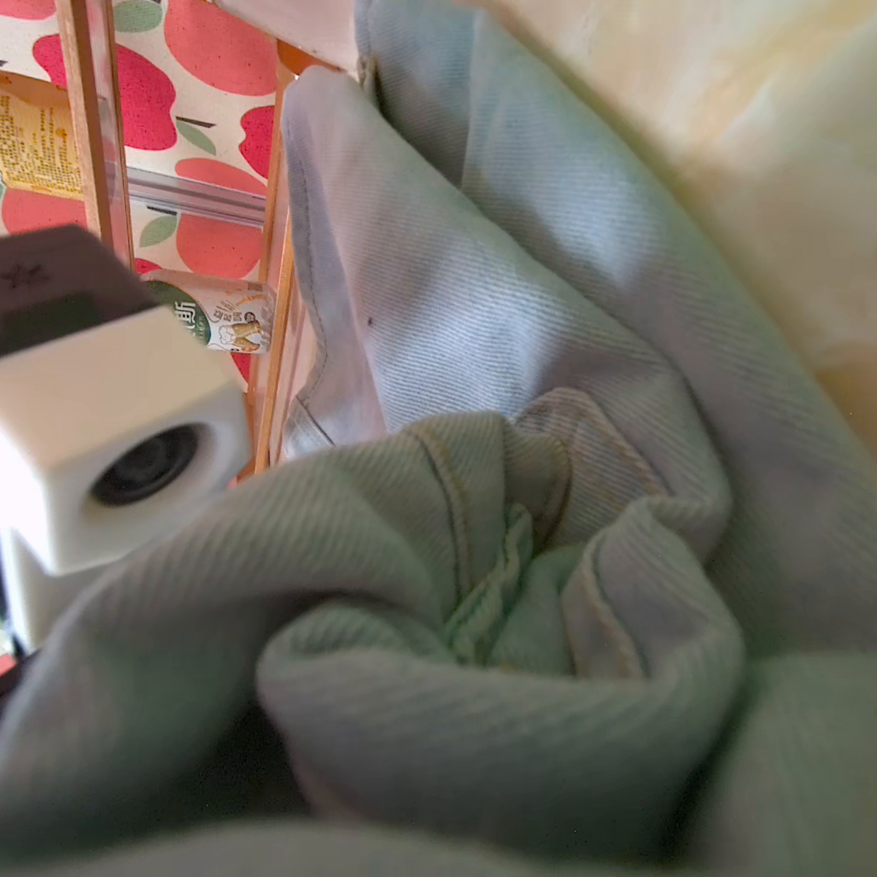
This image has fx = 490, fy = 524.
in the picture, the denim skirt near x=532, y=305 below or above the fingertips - Above
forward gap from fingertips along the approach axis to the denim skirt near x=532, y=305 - 2.9 cm
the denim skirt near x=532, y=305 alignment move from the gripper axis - Right 1.0 cm, then up 6.6 cm
